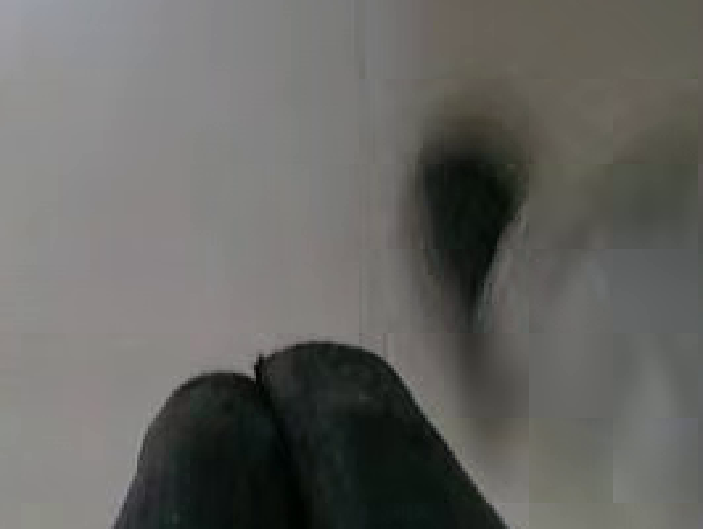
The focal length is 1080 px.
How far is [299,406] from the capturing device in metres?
0.083

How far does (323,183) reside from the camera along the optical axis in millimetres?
629

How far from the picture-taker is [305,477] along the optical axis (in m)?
0.077

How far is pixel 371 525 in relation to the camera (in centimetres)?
7.0

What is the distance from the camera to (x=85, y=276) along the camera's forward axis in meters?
0.640

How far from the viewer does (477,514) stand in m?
0.073

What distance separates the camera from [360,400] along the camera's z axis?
8.1 cm

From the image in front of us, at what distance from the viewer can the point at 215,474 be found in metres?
0.074
